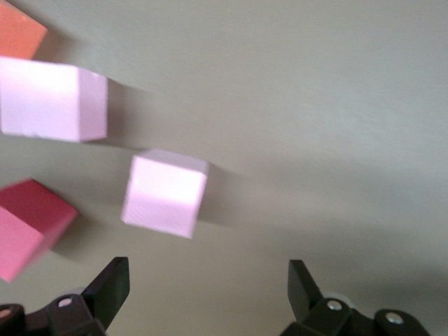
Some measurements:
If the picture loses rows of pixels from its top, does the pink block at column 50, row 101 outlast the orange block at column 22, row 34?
yes
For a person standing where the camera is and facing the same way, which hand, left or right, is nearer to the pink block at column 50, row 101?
left
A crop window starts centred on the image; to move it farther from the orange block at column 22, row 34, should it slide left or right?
right
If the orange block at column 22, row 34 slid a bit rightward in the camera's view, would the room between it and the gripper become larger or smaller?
smaller
